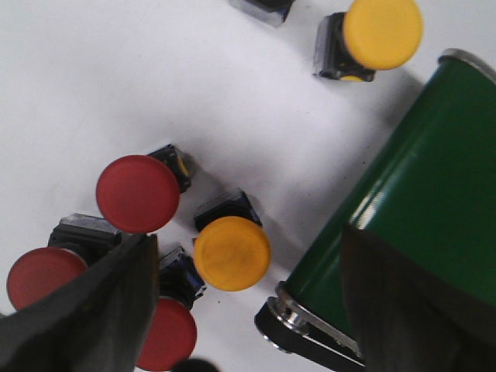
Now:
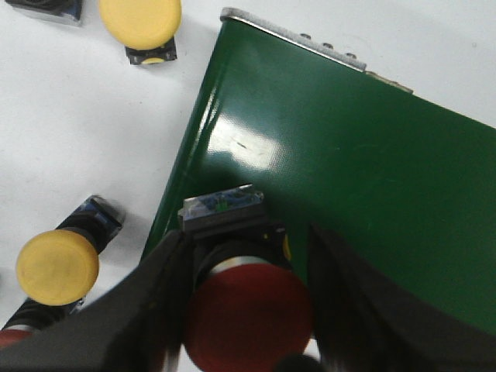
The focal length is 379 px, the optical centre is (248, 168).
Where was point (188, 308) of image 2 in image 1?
on the gripper
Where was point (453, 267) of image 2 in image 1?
out of view
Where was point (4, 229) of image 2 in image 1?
hidden
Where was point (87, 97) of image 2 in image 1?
[262, 95]
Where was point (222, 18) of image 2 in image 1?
[444, 57]
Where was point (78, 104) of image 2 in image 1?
[251, 99]
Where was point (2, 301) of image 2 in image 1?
hidden
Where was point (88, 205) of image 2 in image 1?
[241, 198]
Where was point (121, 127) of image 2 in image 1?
[283, 131]
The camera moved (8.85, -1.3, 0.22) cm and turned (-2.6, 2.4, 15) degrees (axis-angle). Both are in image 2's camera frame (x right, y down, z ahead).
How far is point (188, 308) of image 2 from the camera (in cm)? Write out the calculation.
In image 1: it moves with the camera, so can't triangulate
Estimated depth: about 11.0 cm
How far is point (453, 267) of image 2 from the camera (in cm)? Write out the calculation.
In image 1: out of view, so can't triangulate
Estimated depth: about 23.3 cm
